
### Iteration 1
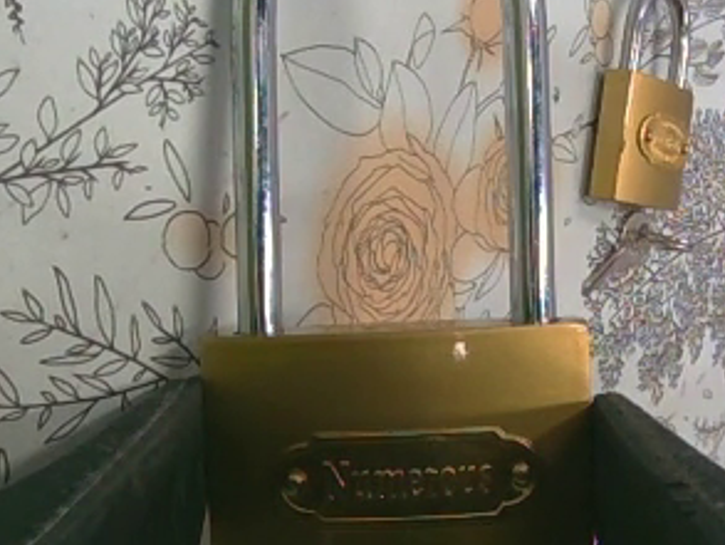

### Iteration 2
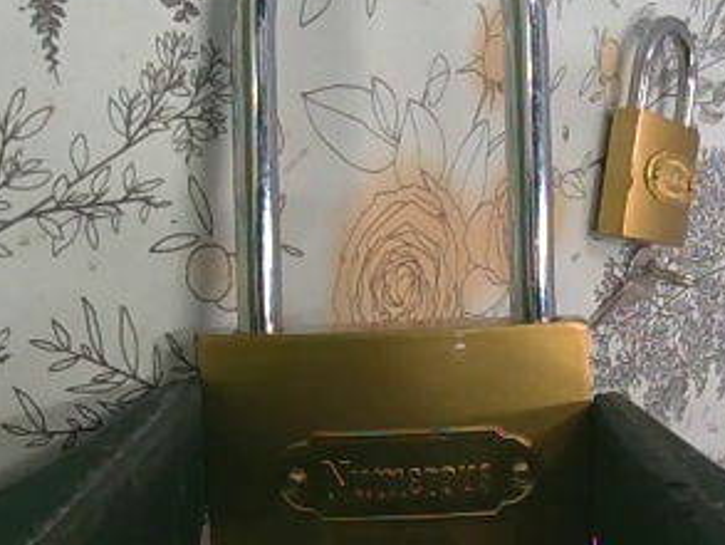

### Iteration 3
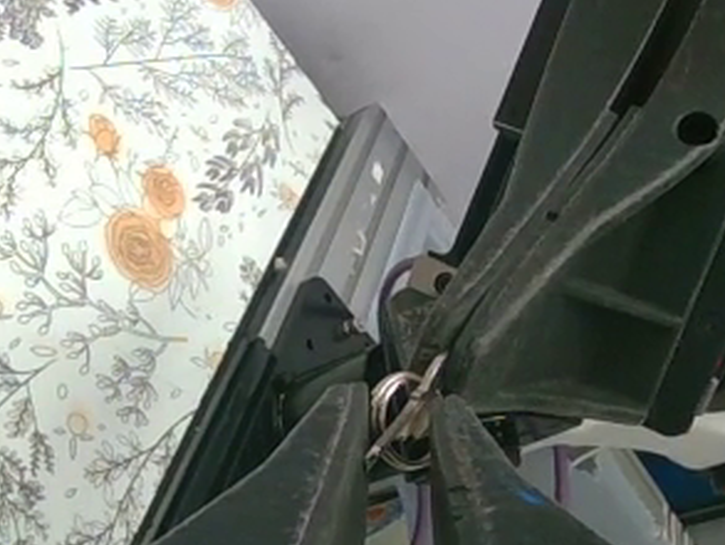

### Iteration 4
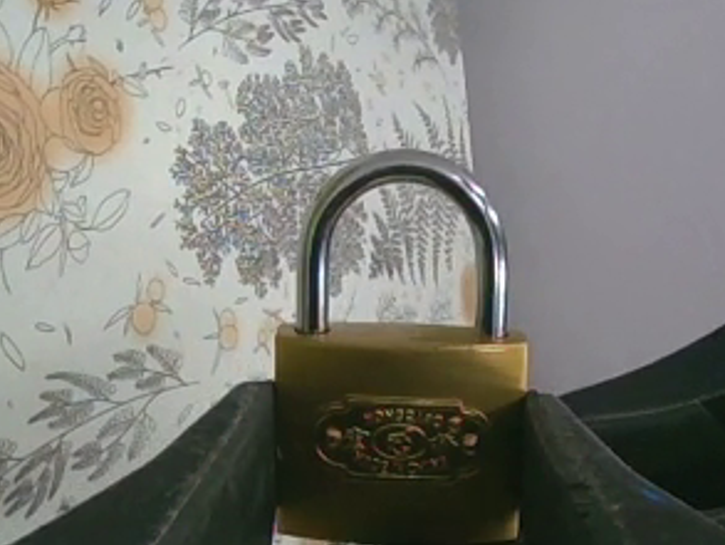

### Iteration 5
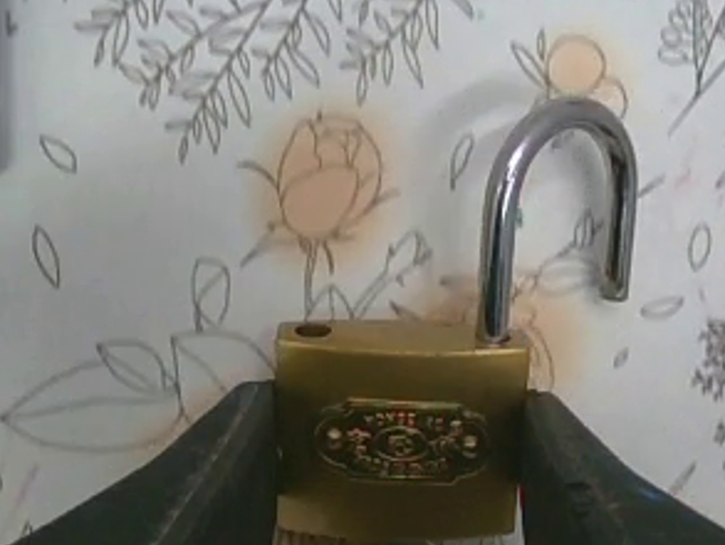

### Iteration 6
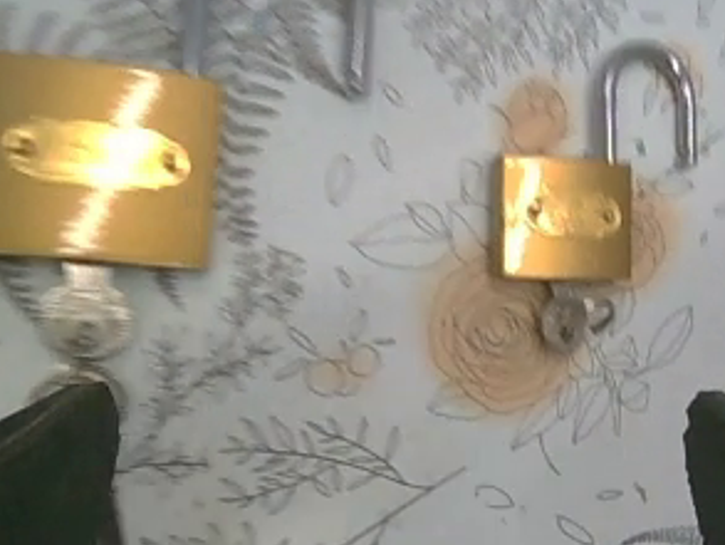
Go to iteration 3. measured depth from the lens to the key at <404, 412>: 15.1 centimeters
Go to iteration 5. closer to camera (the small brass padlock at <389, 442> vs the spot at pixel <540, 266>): The small brass padlock at <389, 442>
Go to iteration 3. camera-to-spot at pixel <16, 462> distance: 35.2 centimeters
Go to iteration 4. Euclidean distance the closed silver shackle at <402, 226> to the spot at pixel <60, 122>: 23.8 centimeters
